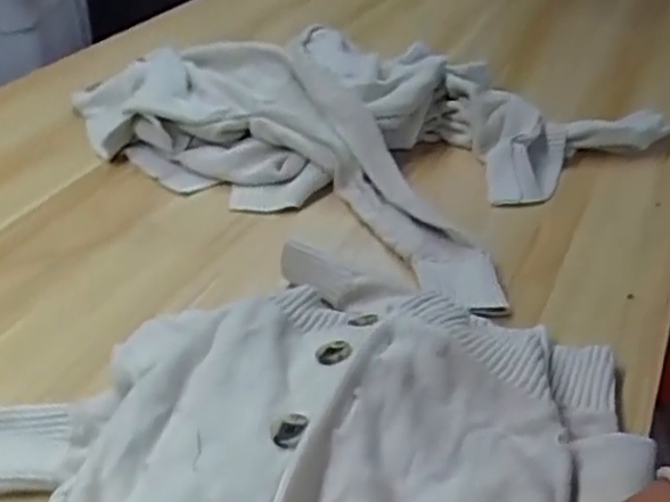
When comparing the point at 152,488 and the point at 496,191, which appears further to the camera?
the point at 496,191

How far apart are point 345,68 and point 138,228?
1.144ft

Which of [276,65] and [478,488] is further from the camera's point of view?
[276,65]

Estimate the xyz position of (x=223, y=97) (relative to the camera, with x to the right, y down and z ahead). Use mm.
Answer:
(-139, -193, 915)

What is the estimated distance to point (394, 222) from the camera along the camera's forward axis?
775 millimetres

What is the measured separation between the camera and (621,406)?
570mm

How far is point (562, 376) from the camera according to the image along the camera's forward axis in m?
0.59

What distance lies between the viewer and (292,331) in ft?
1.88

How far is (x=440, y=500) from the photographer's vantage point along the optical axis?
0.45 meters

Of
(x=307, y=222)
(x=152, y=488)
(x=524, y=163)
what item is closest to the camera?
(x=152, y=488)

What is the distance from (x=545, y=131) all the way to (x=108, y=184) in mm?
531

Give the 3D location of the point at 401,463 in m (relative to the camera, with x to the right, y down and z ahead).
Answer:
(0.042, 0.136, 0.461)

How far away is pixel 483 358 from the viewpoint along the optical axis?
0.56 m

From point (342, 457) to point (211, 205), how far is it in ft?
1.52

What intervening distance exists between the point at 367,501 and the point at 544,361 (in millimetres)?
212

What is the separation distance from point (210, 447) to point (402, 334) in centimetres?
17.0

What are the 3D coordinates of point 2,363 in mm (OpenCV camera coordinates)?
(-277, 94, 612)

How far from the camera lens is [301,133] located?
0.86 metres

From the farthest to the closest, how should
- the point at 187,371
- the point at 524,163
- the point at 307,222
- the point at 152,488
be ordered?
the point at 524,163, the point at 307,222, the point at 187,371, the point at 152,488

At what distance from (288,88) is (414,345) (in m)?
0.46

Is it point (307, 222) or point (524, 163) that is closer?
point (307, 222)

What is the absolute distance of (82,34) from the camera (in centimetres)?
182.7

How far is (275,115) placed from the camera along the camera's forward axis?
87.0cm
